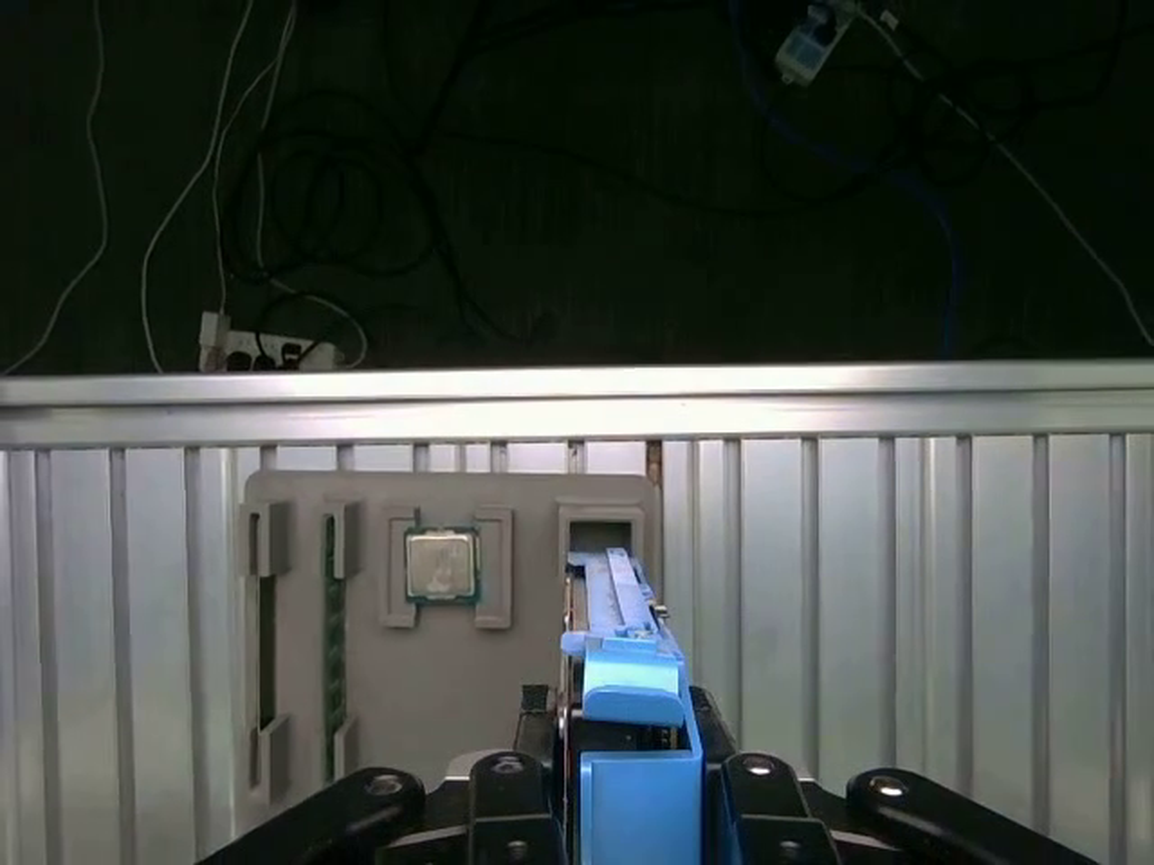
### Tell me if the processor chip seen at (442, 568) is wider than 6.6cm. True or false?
false

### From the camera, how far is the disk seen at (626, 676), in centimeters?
~13.2cm

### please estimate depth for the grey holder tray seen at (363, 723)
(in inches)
~14.2in

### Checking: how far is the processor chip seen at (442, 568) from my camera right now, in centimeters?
~34.8cm

